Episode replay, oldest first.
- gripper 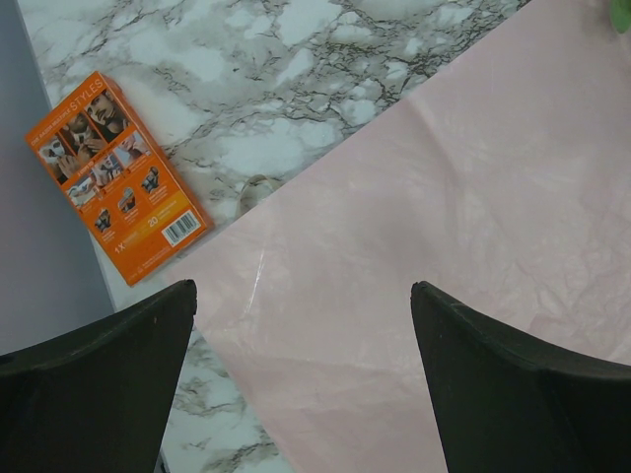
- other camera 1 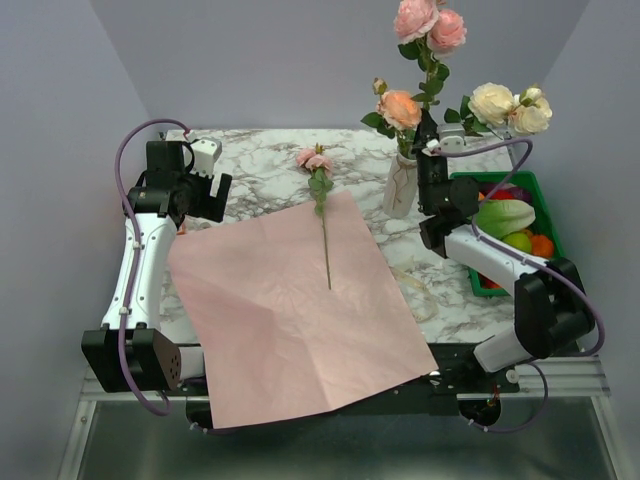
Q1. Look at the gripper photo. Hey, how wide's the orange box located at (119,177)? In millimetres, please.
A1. 100

